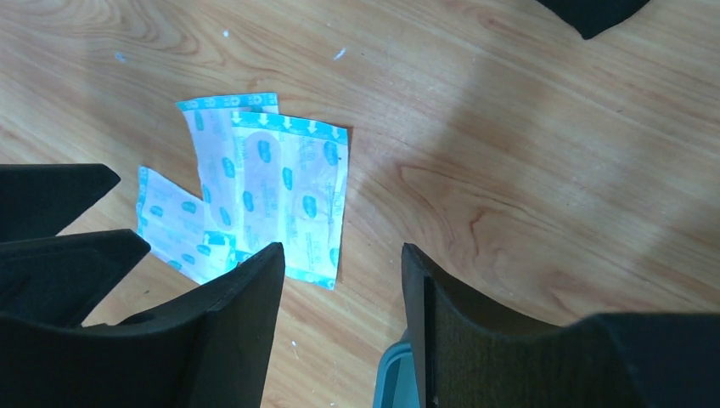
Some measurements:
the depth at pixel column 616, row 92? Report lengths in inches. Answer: 5.0 inches
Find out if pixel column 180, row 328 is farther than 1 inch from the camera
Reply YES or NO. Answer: YES
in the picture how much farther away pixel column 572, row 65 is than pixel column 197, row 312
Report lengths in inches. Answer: 2.1 inches
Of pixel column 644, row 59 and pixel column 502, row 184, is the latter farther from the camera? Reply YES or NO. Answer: YES
